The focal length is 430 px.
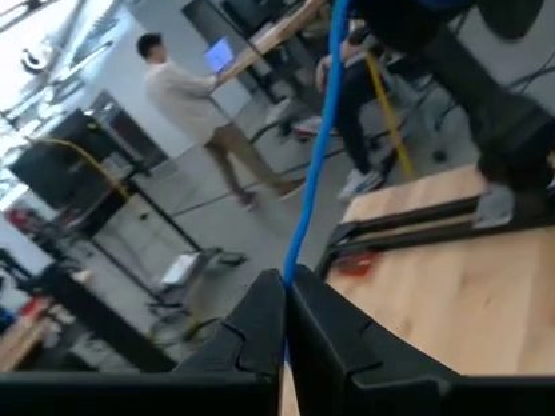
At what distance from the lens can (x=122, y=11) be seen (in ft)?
14.476

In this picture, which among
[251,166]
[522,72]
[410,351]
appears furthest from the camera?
[251,166]

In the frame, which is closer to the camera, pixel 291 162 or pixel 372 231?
pixel 372 231

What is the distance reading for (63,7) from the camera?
4077 mm

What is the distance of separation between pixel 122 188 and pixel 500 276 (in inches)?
102.74

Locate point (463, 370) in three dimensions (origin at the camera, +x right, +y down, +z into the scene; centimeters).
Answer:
(20.9, 18.3, 49.7)

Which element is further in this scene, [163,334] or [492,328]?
[163,334]

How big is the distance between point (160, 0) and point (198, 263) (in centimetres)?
314.3

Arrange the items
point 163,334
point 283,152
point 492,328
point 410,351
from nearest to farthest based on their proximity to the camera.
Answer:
1. point 410,351
2. point 492,328
3. point 163,334
4. point 283,152

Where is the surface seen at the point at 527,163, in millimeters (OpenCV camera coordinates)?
(297, -53, 531)

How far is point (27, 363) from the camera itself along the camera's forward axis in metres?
2.321

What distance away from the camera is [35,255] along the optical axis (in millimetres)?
3267

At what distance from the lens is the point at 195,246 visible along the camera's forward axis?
3.325 m

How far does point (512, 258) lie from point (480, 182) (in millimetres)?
178

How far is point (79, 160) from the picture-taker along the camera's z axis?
2.638 m

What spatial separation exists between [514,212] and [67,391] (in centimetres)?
64.8

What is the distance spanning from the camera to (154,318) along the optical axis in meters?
3.240

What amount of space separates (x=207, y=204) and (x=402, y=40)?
408.8cm

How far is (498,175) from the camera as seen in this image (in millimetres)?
555

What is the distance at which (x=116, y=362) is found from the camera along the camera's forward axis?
266.7cm

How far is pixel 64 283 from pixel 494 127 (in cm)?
178.2

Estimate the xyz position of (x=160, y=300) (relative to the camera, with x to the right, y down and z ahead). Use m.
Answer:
(-0.850, 0.672, 3.079)
